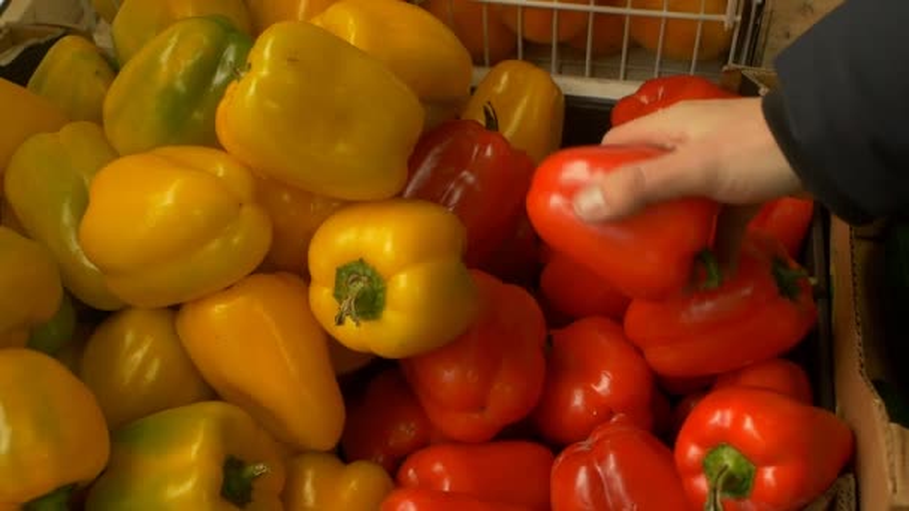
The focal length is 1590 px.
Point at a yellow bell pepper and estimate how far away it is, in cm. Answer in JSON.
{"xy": [320, 115], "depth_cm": 80.5}
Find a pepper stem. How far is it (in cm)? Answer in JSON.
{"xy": [359, 293], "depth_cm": 78.4}
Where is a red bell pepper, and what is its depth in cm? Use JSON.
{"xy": [727, 316], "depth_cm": 81.4}
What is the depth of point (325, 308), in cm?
81.2
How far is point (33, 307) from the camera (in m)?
0.795
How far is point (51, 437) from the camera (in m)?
0.730
